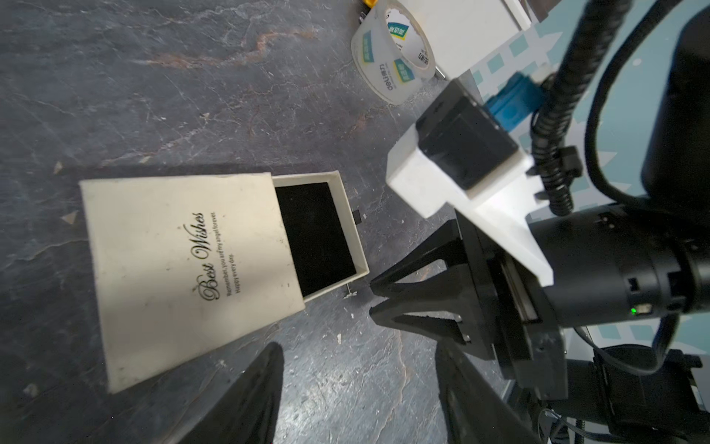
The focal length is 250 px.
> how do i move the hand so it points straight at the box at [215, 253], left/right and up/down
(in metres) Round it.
left 0.07 and up 0.02
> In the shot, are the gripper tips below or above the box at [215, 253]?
below
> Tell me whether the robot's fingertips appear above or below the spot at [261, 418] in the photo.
above
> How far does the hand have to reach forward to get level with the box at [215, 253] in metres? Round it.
0.04
